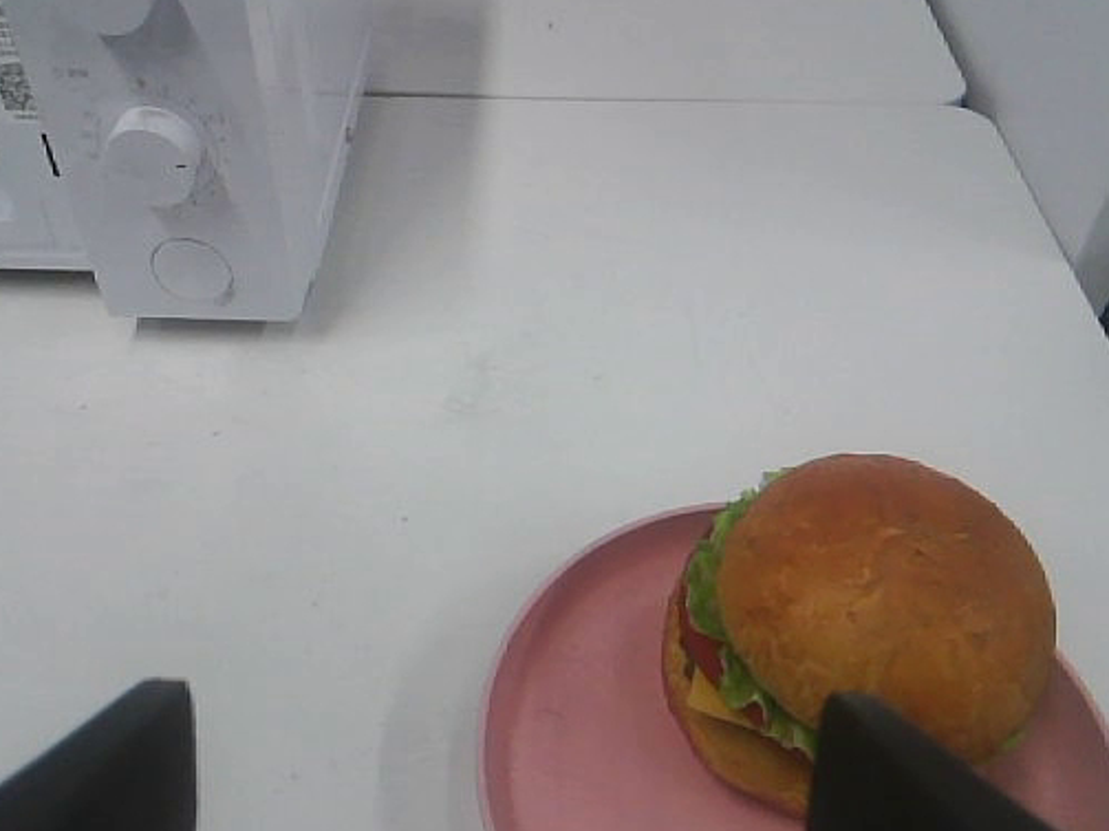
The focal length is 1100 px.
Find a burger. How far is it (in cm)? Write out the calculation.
Location: (867, 620)
Endpoints: (664, 679), (1043, 571)
Apparent size = √((1043 - 664)² + (679 - 571)²) = 394 px
Actual size ≈ 12.2 cm
Depth = focal length · actual size / apparent size = 1100 · 12.2 / 394 = 34.1 cm
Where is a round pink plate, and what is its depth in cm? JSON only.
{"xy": [603, 807], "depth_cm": 36.9}
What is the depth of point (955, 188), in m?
0.628
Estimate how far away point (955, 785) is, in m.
0.099
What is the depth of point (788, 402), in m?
0.511
